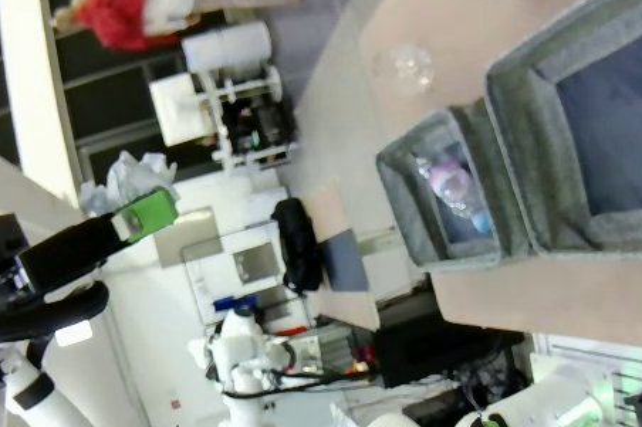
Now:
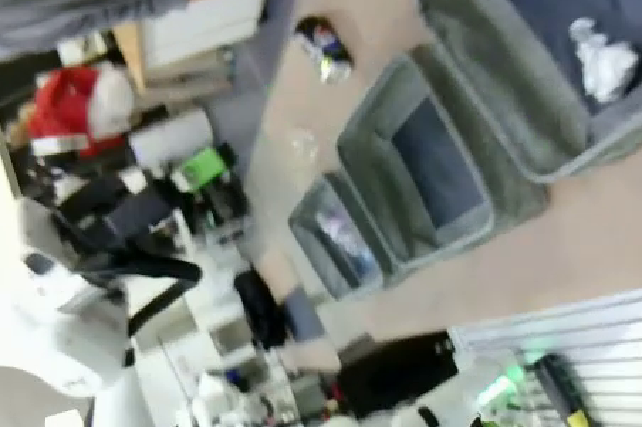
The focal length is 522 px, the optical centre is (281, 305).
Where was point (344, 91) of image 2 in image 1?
[493, 11]
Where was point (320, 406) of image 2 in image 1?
[347, 363]
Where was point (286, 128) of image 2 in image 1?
[389, 45]
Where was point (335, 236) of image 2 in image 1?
[440, 187]
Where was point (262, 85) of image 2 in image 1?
[335, 5]
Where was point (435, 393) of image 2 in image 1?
[511, 399]
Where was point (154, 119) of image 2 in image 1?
[211, 25]
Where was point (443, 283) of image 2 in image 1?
[573, 281]
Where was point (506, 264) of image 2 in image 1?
out of view
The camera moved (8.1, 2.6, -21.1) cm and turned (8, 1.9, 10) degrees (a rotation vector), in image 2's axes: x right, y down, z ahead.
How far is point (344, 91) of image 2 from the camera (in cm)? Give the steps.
Match in image 1: (493, 11)
Lens distortion: too large to triangulate
Estimated depth ≈ 80.8 cm
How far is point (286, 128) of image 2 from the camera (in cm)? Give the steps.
Match in image 1: (389, 45)
Lens distortion: too large to triangulate
Estimated depth ≈ 111.8 cm
